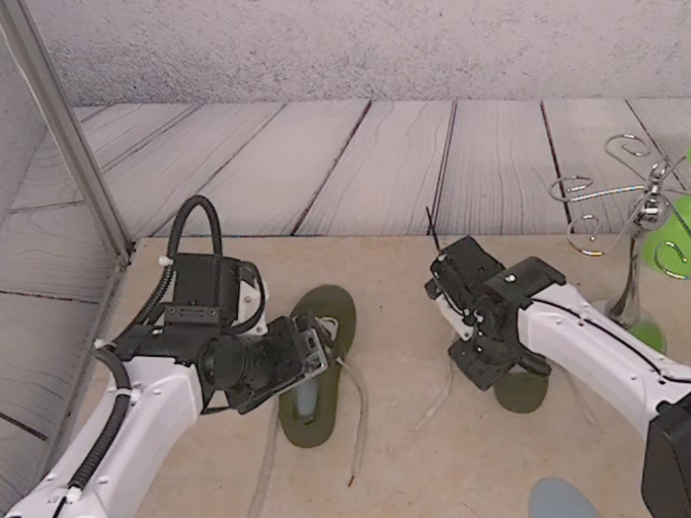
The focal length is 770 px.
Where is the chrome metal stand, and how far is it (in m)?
(640, 195), 0.883 m
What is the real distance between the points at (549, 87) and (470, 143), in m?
0.143
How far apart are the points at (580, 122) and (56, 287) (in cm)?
78.7
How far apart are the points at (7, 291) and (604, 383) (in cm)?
74.9
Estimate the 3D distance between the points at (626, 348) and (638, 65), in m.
0.525
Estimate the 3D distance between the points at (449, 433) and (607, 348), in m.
0.386
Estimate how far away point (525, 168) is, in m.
1.168
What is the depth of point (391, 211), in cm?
123.1
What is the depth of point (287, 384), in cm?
79.3
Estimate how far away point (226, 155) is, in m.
1.146
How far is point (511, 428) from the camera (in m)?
1.018
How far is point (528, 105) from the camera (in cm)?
108.9
